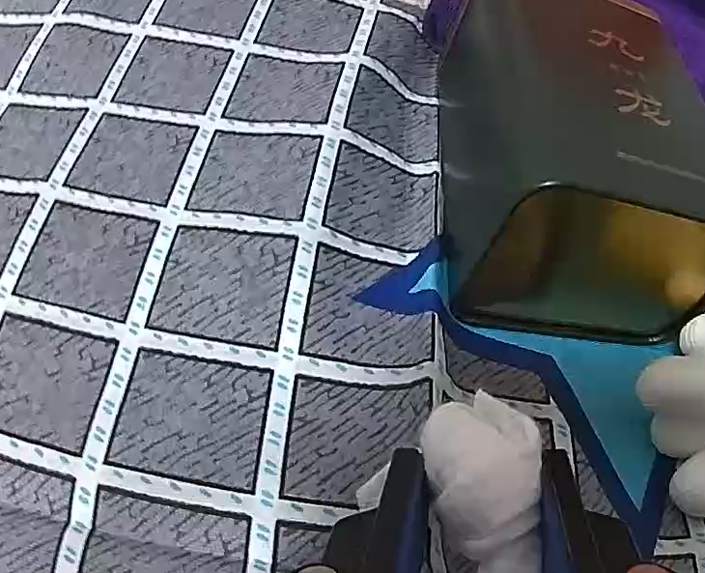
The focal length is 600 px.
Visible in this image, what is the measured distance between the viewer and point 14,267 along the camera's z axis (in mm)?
154

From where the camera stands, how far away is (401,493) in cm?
10.1

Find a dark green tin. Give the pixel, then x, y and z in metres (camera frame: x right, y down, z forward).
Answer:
[576,149], at (0.052, -0.033, 0.130)

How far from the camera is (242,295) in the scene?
161mm

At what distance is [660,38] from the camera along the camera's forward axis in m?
0.182

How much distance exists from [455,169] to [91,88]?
13.5 centimetres

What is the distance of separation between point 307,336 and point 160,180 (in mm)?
71

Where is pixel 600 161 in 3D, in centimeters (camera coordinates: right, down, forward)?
(5.7, -3.0, 12.9)

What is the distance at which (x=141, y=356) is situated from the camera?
0.147 metres

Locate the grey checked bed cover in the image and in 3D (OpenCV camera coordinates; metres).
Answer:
(54,226), at (-0.091, -0.019, 0.164)

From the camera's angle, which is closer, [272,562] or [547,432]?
[272,562]

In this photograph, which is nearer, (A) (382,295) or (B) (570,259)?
(B) (570,259)

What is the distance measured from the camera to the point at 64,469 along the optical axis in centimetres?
12.5

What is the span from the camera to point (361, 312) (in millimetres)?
164

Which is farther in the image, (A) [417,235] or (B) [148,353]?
(A) [417,235]

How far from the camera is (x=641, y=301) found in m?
0.160

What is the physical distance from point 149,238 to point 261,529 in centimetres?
8.8

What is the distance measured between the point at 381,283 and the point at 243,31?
119mm

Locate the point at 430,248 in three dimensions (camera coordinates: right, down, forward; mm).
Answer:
(23, -11, 178)
